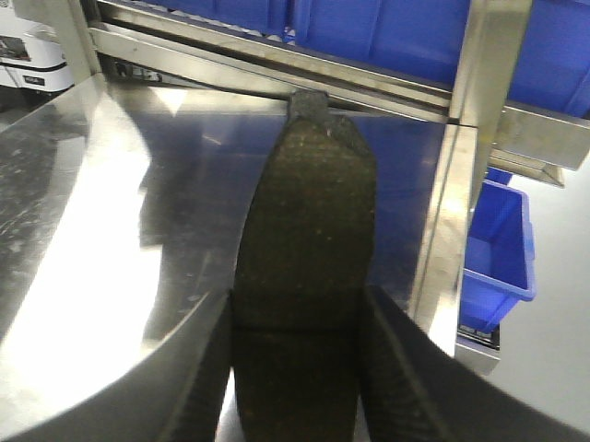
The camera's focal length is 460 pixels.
the depth at point x=489, y=299? Answer in millimetres.
About 969 mm
the depth at point x=560, y=301? Answer in millimetres.
About 1388 mm
In this picture, how far from the camera is point x=135, y=146? Answer in millimetres.
About 584 mm
Let me know the depth of point x=582, y=145. Answer in millimetres.
About 638 mm
Which sits in front relative to the camera, point x=212, y=142 or point x=352, y=242?
Point x=352, y=242
Measure how far point x=569, y=89 and point x=212, y=142 are from each other. Answer in millimetres.
About 499 mm
